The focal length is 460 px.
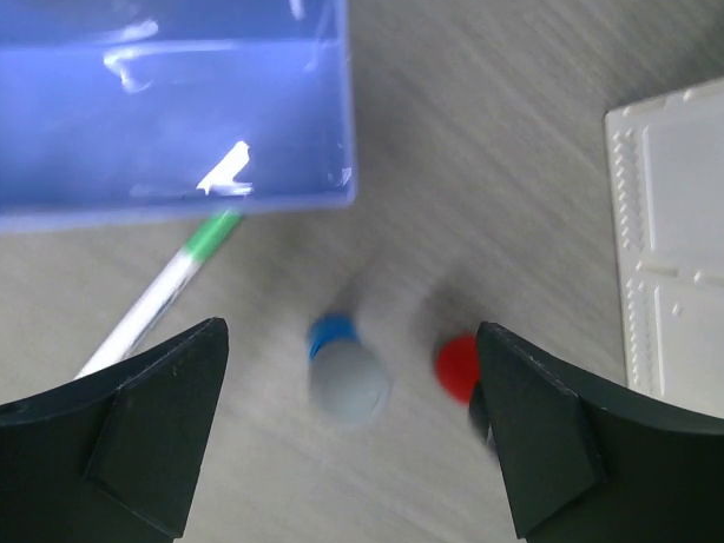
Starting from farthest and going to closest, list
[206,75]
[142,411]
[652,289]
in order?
[652,289] → [206,75] → [142,411]

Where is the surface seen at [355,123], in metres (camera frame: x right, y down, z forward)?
(-0.003, -0.072, 0.225)

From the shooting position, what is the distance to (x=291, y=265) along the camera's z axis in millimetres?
231

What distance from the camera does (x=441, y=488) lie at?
0.264 meters

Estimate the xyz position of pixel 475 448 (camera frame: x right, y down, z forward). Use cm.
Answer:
(6.5, 10.2, 26.4)

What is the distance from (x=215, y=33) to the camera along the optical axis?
0.206 m

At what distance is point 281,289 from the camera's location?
9.13 inches

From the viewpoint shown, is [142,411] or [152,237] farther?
[152,237]

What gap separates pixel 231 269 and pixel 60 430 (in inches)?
6.44

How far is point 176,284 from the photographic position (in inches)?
8.53

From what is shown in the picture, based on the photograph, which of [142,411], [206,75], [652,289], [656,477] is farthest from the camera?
[652,289]

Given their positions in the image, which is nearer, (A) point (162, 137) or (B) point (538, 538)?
(B) point (538, 538)

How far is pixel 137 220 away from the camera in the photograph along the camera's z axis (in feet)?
0.709

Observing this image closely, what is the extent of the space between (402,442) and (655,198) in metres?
0.180

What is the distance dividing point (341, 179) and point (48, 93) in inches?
5.33

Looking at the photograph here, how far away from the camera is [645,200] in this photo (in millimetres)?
230

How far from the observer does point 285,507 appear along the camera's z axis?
0.250 m

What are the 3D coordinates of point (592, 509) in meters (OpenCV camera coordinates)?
(0.039, 0.040, 0.077)

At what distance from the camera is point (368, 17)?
0.218 m

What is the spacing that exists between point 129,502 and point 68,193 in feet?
0.567

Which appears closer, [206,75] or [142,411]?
[142,411]

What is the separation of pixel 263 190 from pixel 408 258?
0.264 feet

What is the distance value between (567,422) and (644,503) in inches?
0.89
